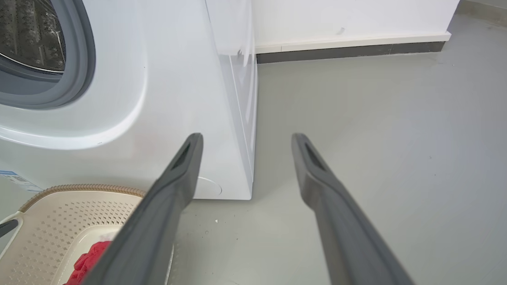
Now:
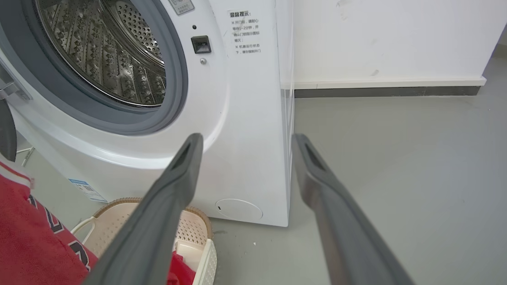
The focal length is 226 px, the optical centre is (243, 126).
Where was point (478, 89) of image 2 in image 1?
[443, 44]
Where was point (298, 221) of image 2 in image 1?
[262, 192]
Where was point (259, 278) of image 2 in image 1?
[222, 258]
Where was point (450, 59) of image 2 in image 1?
[416, 13]
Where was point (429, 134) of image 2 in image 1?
[395, 92]
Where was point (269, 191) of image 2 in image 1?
[223, 163]
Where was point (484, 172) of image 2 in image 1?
[449, 127]
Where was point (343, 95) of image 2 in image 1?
[309, 58]
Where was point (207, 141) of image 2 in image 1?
[136, 107]
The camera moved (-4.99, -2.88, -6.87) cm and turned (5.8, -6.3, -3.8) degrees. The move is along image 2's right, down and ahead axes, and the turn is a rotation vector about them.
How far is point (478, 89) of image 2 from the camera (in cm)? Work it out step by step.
In image 1: (443, 44)
Lens distortion: too large to triangulate
Depth ≈ 79.5 cm
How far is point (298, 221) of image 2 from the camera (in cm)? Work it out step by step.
In image 1: (262, 192)
Lens distortion: small
Corrected for the turn = (262, 192) rotated by (-5.8, 6.3, 3.8) degrees = (283, 221)
Parallax in x = 283 - 298 = -15 px
Pixels from centre = 283 - 243 = 40 px
Depth = (focal length * move right - pixels from centre * move ahead) / parallax = (226 * (-4.99) - 40 * (-6.87)) / (-15) = (-1127.74 - (-274.8)) / (-15) = -852.94 / (-15) = 56.9 cm
